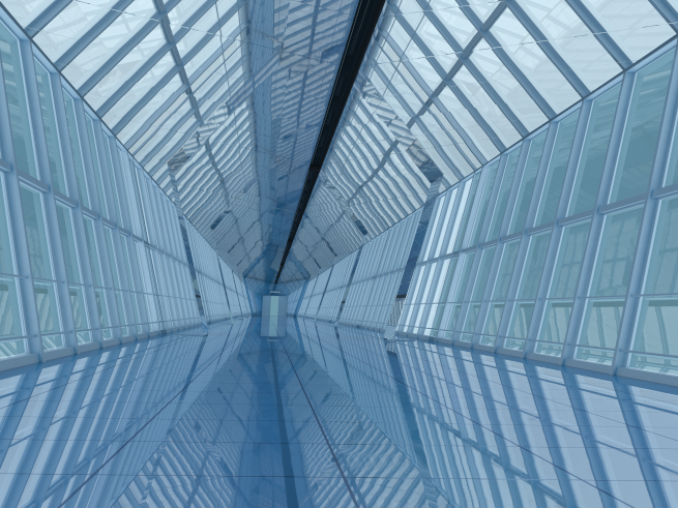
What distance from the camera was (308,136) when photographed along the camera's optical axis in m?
15.7

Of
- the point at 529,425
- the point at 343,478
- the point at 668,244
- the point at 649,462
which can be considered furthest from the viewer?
the point at 668,244

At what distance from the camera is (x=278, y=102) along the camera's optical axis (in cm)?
1366

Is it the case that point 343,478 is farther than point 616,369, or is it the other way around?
point 616,369

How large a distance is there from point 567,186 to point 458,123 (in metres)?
2.28

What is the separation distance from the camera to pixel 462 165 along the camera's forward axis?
2287 centimetres

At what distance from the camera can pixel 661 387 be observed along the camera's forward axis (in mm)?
9637

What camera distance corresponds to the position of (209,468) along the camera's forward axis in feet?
13.7

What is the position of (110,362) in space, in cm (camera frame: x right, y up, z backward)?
(-272, -121, -1133)

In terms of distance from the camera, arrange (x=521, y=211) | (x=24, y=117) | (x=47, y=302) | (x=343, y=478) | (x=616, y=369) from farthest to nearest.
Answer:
(x=521, y=211)
(x=24, y=117)
(x=47, y=302)
(x=616, y=369)
(x=343, y=478)

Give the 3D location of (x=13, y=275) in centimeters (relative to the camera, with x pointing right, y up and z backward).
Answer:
(-367, -20, -1048)

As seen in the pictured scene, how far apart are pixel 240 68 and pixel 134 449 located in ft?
27.0

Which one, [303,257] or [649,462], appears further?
[303,257]

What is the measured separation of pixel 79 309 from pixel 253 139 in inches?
394

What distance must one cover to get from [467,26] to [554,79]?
4.34m

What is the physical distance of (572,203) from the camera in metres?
32.3

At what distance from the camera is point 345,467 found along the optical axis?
427 centimetres

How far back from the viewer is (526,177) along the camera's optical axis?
35345mm

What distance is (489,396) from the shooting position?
8.01m

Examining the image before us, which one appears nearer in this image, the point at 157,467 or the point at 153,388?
the point at 157,467

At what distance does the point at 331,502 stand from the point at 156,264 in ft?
67.5

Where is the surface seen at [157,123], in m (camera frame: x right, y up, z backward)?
(-3.72, 2.63, -18.09)

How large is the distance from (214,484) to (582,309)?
10.6 m
